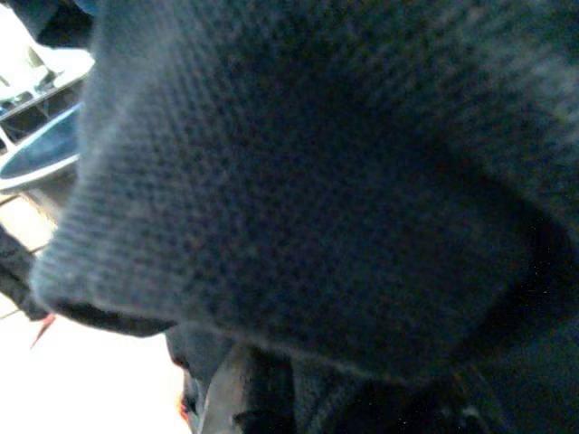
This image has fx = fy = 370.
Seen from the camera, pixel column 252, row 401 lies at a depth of 57 millimetres.
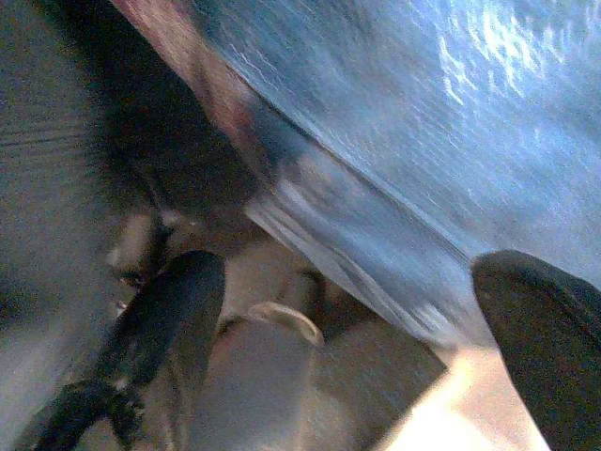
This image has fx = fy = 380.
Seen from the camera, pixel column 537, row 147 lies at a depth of 90 millimetres.
